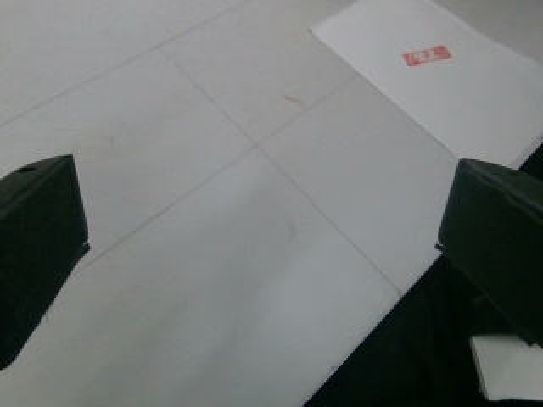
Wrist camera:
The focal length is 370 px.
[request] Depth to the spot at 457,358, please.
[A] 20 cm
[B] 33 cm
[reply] A
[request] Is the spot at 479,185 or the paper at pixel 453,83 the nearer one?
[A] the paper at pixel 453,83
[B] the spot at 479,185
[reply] B
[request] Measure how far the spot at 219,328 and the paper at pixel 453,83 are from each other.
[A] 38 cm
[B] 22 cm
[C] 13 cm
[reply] B
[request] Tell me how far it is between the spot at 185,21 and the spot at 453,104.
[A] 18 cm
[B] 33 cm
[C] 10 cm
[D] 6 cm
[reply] A
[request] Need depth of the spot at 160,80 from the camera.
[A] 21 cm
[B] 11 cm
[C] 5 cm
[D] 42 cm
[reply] A
